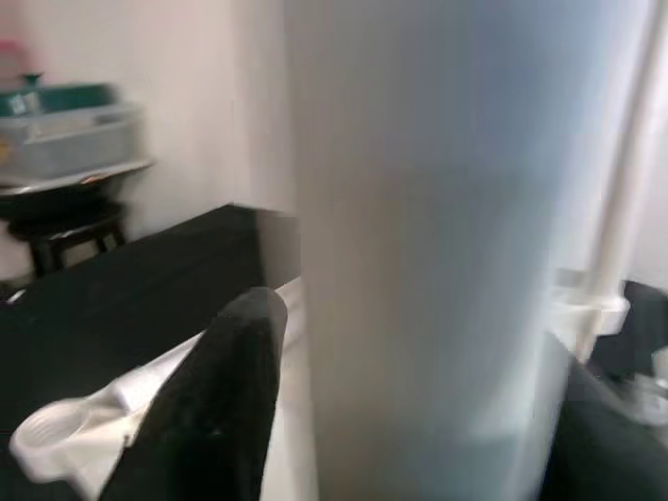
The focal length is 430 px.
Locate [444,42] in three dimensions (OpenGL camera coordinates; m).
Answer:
(0.011, 0.022, -0.045)

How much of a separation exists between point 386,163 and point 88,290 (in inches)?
33.39

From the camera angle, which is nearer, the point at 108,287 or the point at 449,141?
the point at 449,141

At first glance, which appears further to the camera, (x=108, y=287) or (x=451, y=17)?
(x=108, y=287)

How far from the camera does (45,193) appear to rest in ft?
2.87

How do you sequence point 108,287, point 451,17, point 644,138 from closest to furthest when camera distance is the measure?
point 451,17
point 644,138
point 108,287

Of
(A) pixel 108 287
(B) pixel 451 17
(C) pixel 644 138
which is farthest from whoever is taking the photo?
(A) pixel 108 287

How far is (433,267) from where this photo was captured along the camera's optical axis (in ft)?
0.17

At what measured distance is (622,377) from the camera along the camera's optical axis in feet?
1.65

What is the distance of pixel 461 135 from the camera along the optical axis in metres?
0.05

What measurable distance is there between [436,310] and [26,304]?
881 mm

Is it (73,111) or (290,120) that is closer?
(290,120)

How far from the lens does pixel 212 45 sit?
2.577ft

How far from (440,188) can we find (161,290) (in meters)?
0.77

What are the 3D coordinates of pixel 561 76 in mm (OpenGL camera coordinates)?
(25, 19, -46)

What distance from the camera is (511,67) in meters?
0.04

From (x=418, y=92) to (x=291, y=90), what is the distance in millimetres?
16

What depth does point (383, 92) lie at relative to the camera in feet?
0.16

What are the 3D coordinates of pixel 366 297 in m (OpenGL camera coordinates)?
(0.004, -0.007, -0.057)

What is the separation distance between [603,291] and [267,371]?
55.3 centimetres

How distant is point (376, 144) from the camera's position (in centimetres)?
5.0

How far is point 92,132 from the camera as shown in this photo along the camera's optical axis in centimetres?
91.4

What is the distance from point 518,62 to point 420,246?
0.02 m
